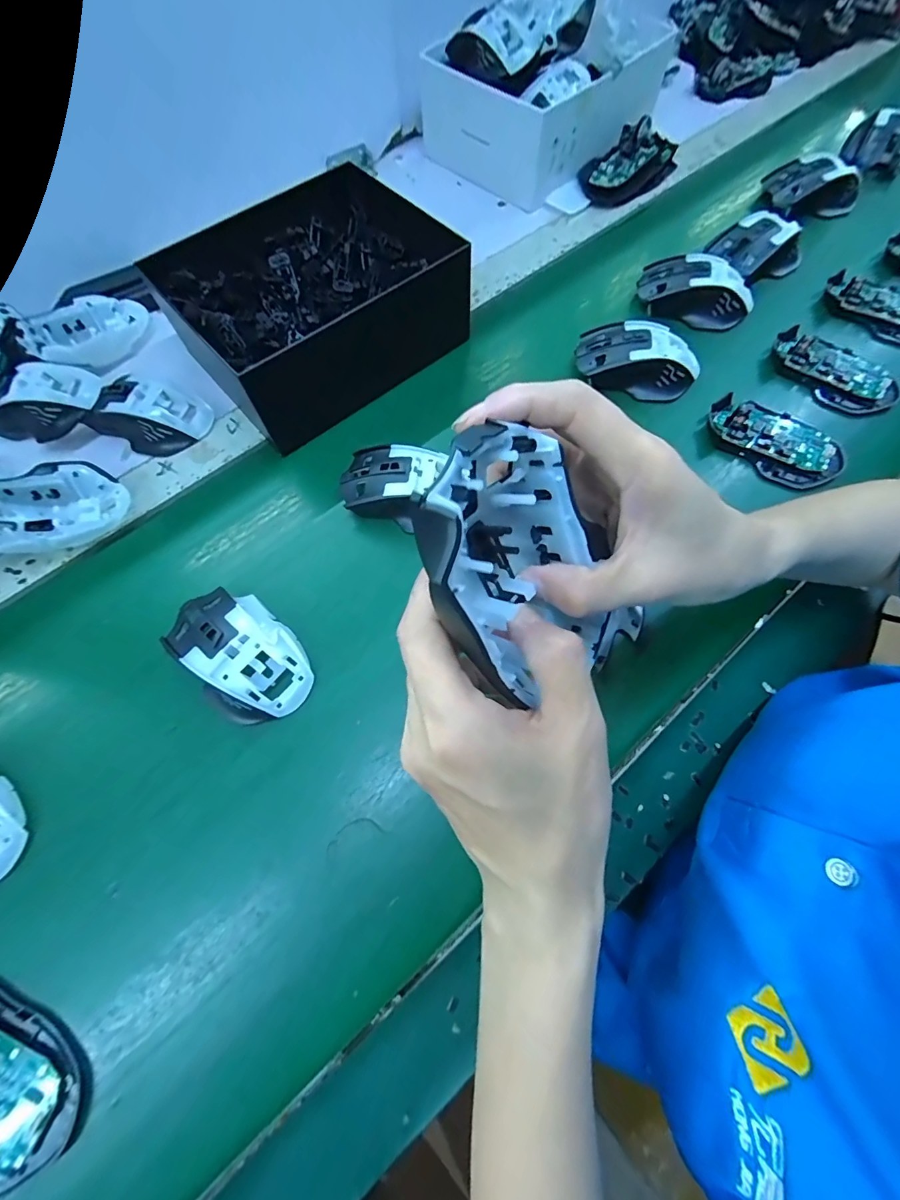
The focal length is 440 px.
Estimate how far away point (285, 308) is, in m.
0.371
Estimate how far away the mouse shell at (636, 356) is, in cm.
41.2
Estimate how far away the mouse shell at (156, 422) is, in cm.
39.9
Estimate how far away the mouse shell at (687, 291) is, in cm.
44.6
